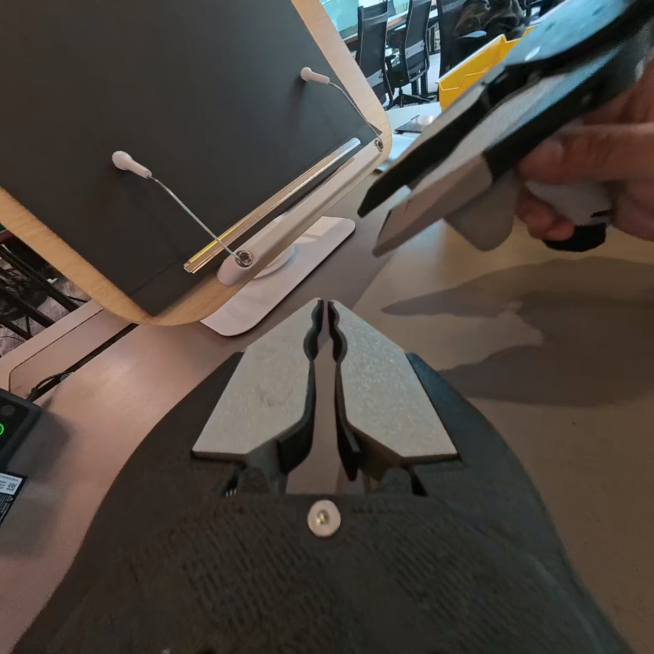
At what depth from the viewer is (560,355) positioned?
0.573ft

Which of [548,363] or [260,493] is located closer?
[260,493]

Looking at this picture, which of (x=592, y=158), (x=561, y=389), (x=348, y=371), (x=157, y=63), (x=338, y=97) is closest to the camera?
(x=348, y=371)

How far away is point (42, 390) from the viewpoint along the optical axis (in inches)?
12.36

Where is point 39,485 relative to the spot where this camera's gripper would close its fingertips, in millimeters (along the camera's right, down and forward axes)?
(-234, 143, 71)

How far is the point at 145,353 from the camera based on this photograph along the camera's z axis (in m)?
0.305

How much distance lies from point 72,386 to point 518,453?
413mm

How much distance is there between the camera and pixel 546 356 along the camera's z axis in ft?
0.580

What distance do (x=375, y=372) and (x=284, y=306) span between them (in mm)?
215

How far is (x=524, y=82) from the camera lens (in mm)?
145

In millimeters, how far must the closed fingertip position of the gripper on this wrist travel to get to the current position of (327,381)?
82

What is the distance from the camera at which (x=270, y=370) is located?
88 millimetres

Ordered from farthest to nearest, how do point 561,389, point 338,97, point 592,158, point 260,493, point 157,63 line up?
point 338,97, point 157,63, point 561,389, point 592,158, point 260,493

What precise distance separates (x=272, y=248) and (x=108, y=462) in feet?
0.700

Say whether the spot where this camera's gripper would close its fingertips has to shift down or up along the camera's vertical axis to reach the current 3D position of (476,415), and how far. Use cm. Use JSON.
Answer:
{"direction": "down", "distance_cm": 3.8}

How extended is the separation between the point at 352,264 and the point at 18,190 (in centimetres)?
25.0

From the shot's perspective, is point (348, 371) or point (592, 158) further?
point (592, 158)

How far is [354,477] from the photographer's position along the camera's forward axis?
0.529ft

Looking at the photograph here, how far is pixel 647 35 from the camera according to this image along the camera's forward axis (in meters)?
0.098

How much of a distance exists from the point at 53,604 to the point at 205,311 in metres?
0.159

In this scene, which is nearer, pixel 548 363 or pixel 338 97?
pixel 548 363

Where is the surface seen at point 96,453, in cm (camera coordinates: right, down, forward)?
(-19.2, 10.5, 22.8)

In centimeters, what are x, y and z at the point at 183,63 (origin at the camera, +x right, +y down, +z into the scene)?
(-10.2, -18.7, 19.5)

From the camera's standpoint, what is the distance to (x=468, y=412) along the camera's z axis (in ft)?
0.244

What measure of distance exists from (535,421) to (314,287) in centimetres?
21.7

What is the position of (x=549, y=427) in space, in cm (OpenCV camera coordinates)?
(12.2, 5.5, 15.0)

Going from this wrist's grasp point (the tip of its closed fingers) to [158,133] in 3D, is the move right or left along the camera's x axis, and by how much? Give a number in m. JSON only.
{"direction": "left", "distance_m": 0.111}
